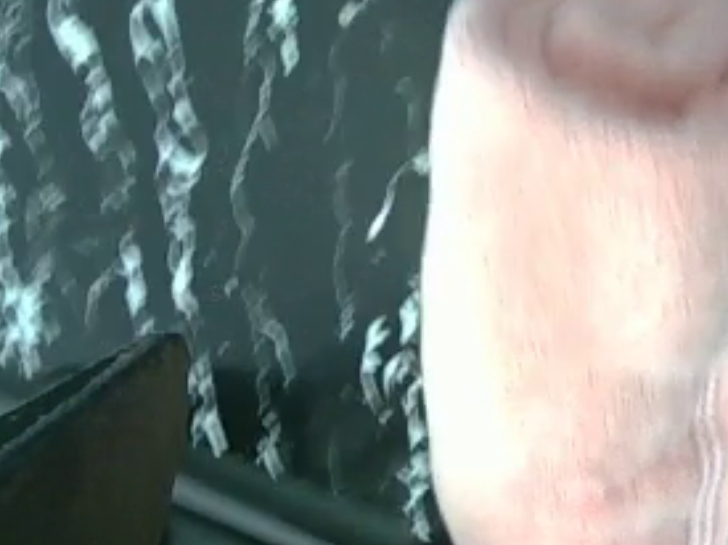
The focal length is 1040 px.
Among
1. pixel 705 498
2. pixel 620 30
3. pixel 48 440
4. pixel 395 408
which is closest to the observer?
pixel 48 440

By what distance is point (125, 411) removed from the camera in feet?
0.42

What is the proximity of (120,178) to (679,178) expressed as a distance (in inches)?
12.76

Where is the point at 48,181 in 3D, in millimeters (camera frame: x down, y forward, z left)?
(-43, 500, 145)

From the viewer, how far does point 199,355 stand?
1.518 feet

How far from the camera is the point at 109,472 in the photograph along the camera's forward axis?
0.12m

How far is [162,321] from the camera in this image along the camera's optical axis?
0.47m

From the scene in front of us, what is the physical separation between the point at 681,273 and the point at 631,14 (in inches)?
2.33

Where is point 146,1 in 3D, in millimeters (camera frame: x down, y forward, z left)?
(-109, 422, 86)

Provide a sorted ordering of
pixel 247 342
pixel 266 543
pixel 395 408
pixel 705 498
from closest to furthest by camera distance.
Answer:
pixel 705 498 → pixel 395 408 → pixel 247 342 → pixel 266 543

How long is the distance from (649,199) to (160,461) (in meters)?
0.10

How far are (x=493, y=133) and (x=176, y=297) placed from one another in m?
0.28

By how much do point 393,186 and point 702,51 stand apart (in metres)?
0.17

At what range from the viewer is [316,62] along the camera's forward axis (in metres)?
0.37

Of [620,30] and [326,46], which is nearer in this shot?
[620,30]

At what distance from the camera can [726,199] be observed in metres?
0.19

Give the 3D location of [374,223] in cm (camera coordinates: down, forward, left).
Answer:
(-1.8, 37.5, -0.4)

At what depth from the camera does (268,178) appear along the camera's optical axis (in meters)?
0.40

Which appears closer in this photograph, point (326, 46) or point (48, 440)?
point (48, 440)

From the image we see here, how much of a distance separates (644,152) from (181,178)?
282 mm

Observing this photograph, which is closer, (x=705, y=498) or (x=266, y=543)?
(x=705, y=498)

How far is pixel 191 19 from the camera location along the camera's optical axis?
40.8cm

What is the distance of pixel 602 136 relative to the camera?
0.19 meters
